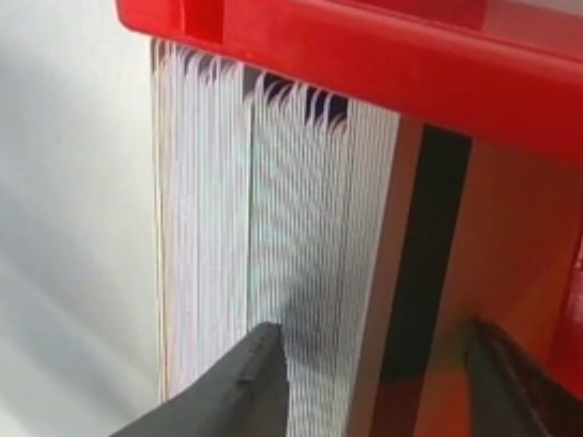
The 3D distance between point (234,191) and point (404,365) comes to 39 mm.
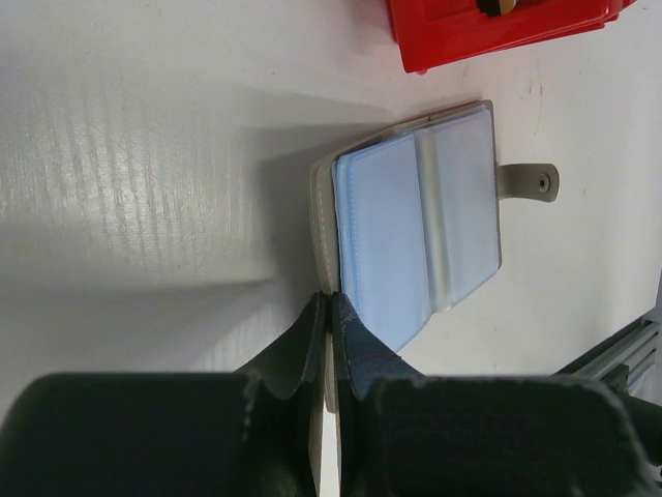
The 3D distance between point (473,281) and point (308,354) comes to 157 mm.
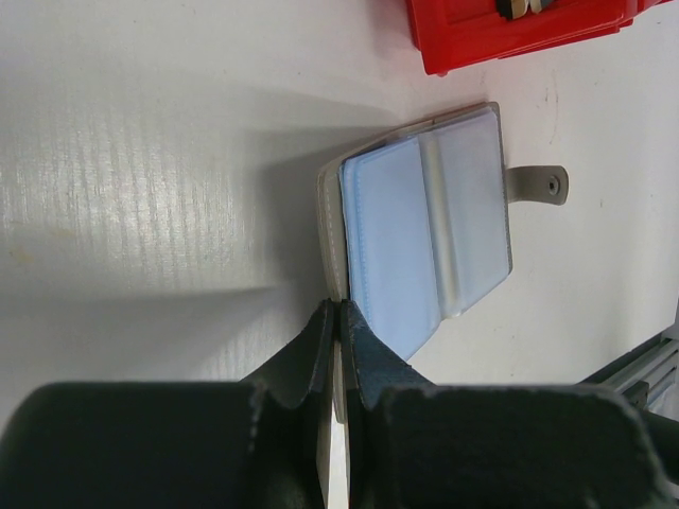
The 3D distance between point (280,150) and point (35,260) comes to 82 mm.
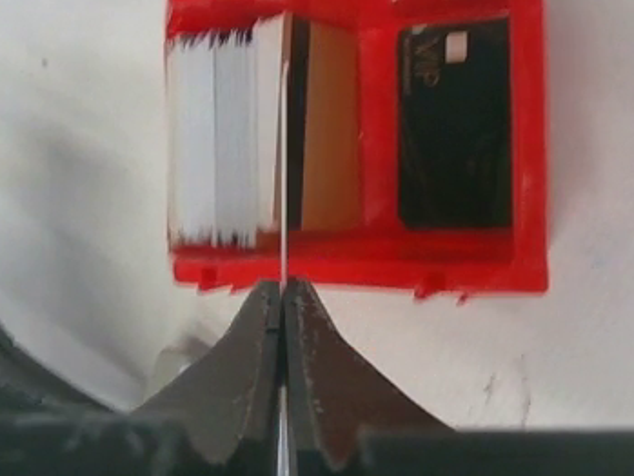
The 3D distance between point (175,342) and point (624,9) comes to 261 mm.
